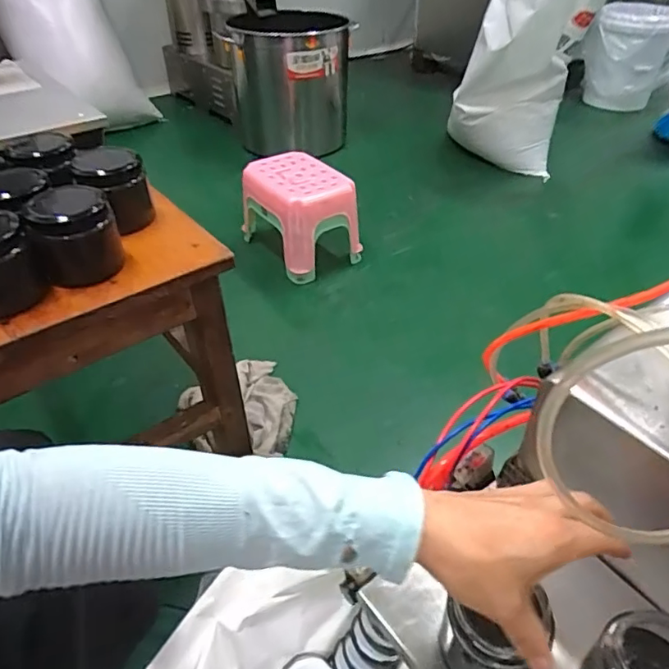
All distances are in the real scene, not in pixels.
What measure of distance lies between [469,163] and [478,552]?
160.8 cm

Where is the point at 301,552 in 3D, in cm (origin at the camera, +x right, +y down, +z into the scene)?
(-1.6, 10.9, 27.4)

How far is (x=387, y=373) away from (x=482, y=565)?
2.655ft

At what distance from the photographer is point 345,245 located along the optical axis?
1.288 m

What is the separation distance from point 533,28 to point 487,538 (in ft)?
4.524

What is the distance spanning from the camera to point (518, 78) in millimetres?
1433

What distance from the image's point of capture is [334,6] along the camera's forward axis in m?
2.207

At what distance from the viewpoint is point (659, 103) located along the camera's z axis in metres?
1.866

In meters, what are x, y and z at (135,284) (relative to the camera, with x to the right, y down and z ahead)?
(-0.172, -0.044, 0.460)

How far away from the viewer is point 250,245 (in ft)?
4.523

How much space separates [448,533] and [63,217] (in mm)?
369

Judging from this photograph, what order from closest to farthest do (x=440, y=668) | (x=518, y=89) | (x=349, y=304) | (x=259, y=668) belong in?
(x=440, y=668) → (x=259, y=668) → (x=349, y=304) → (x=518, y=89)

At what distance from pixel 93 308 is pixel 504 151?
1479mm

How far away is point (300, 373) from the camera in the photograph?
1082 mm

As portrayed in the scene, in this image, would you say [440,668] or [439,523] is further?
[440,668]

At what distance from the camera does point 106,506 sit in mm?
260

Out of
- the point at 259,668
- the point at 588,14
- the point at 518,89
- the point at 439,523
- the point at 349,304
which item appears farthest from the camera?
the point at 518,89

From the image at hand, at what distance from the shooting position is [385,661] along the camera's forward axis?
619 mm

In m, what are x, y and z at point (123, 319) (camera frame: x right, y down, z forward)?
(-0.184, -0.014, 0.468)

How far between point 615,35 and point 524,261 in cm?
113.6

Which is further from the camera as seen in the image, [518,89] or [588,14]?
[518,89]

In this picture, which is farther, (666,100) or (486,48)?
(666,100)

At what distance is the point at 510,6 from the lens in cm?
128.1
